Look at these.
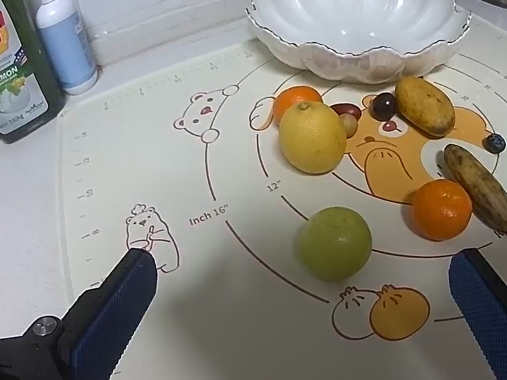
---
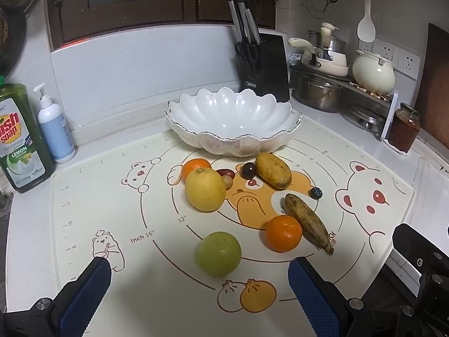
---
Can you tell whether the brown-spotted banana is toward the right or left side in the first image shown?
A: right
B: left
A
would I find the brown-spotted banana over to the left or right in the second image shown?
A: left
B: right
B
